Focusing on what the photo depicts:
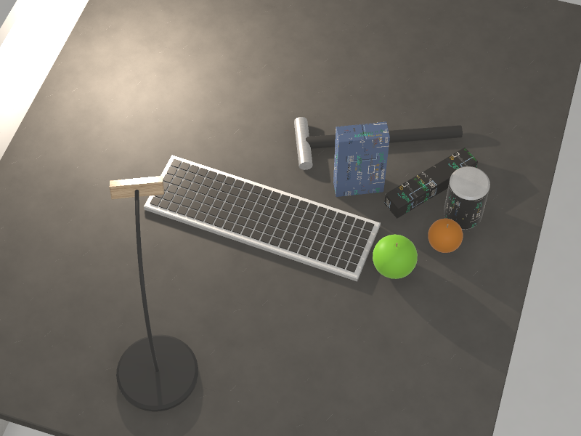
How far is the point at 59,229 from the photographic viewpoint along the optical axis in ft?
7.077

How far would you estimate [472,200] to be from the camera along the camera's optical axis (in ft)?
6.768

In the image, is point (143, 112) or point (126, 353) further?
point (143, 112)

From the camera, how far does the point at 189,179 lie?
86.50 inches

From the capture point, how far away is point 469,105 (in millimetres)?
2310

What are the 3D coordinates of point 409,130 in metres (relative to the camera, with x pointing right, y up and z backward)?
(0.236, 0.173, -2.246)

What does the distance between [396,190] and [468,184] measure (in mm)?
149

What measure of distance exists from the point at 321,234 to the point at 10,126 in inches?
25.98

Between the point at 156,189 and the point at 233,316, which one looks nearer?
the point at 156,189

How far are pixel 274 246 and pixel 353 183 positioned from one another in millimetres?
196

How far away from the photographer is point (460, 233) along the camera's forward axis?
2.092m

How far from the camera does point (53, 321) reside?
2.054m

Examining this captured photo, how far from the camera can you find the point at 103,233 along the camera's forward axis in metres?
2.152

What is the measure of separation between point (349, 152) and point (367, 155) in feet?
0.119

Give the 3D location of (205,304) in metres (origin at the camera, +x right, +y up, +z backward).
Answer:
(-0.154, -0.157, -2.071)

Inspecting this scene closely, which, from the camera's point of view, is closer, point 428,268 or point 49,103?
point 428,268

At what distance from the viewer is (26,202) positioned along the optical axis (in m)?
2.191

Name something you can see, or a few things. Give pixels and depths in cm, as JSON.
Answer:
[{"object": "can", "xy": [466, 196], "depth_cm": 206.2}, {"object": "hammer", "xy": [396, 136], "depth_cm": 224.2}]
